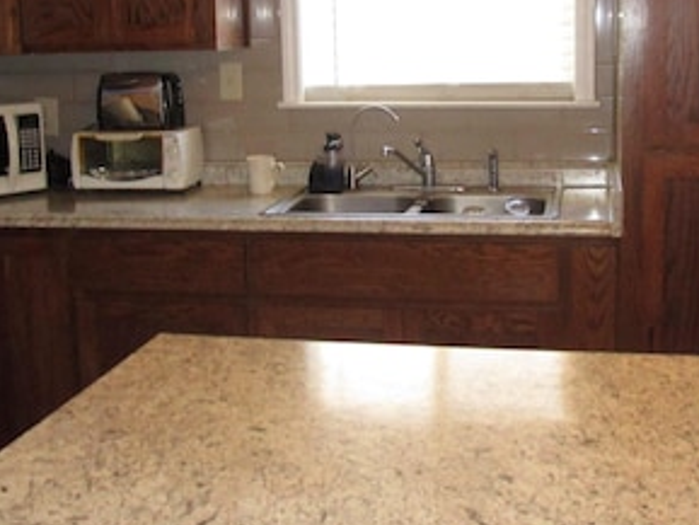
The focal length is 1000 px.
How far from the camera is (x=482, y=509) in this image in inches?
40.8

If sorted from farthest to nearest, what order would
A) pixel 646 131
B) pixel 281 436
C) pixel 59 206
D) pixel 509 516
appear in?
pixel 59 206 > pixel 646 131 > pixel 281 436 > pixel 509 516

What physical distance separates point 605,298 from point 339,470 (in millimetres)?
1735

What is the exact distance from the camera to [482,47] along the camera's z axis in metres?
3.31

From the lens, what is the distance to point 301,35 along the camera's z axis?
3.41 metres

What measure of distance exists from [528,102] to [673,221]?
0.79m

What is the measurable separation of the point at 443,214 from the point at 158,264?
2.83 feet

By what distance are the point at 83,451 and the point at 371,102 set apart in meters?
2.34

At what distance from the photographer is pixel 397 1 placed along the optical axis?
131 inches

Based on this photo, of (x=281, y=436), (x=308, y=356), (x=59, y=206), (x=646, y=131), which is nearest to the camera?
(x=281, y=436)

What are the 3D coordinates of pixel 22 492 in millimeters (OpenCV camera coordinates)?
(-350, 244, 1117)

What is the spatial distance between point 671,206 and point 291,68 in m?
1.41

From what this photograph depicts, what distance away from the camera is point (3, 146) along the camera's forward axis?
10.5 ft

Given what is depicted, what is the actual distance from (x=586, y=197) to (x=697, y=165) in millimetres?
537

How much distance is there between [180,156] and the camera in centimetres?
326

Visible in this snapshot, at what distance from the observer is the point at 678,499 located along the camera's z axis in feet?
3.43

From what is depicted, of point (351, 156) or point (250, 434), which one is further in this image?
point (351, 156)

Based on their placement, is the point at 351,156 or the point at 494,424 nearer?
the point at 494,424

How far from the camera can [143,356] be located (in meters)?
1.55

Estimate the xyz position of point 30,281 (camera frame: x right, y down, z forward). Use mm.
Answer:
(-950, 53, 3045)

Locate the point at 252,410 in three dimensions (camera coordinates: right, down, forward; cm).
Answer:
(-12, 19, 132)

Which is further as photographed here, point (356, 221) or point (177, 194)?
point (177, 194)

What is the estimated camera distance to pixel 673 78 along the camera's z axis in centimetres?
258
